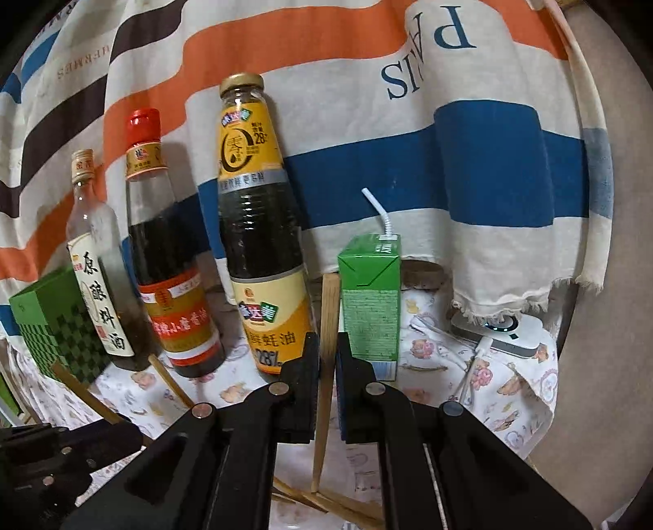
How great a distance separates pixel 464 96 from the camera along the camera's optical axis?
0.282 ft

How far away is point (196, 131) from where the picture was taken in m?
0.155

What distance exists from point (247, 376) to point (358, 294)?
0.132m

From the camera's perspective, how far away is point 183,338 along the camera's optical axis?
19.3 cm

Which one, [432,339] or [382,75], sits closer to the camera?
[382,75]

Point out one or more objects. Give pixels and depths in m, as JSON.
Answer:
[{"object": "green drink carton", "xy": [369, 302], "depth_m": 0.165}, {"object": "white straw", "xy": [380, 212], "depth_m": 0.191}]

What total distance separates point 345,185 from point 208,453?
0.636ft

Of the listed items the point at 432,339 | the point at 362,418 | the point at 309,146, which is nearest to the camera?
the point at 362,418

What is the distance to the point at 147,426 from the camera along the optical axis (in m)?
0.168

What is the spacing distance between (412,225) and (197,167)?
0.608ft

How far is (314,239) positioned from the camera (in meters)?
0.219

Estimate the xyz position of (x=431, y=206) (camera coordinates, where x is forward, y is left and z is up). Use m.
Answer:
(0.186, -0.085, 0.056)

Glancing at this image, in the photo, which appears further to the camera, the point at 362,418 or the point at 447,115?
the point at 447,115

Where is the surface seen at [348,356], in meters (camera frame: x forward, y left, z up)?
(0.101, -0.009, -0.034)

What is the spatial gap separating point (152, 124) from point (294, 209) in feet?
0.510

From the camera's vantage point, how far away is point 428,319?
24.4cm

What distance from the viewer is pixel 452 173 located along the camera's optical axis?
0.382ft

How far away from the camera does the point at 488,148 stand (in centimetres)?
9.1
